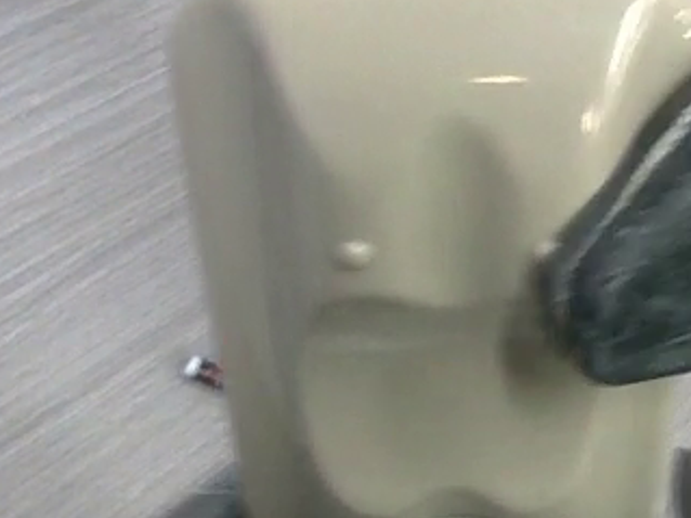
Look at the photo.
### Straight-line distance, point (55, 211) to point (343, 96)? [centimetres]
35.5

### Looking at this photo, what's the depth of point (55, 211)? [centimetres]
41.3

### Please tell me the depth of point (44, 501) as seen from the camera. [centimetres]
36.9

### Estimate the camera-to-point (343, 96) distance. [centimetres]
7.8

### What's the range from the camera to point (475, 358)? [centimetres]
8.6

